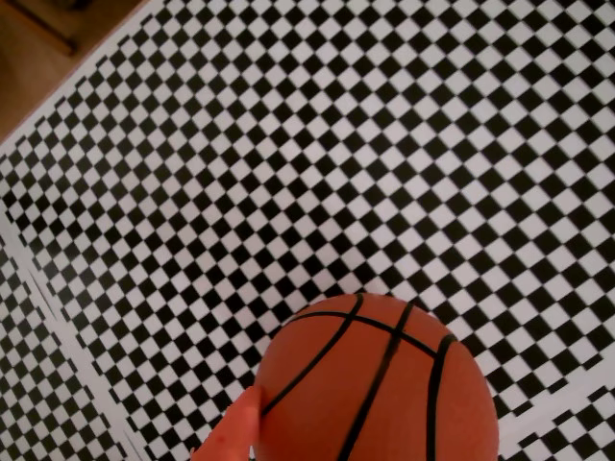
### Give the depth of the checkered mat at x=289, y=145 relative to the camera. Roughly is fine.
~15 cm.

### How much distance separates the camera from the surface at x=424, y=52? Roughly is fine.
~14 cm.

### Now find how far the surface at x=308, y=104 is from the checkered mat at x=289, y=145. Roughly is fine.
~2 cm.

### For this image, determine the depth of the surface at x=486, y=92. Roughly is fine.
~13 cm.

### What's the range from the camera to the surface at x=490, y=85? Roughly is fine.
~13 cm.

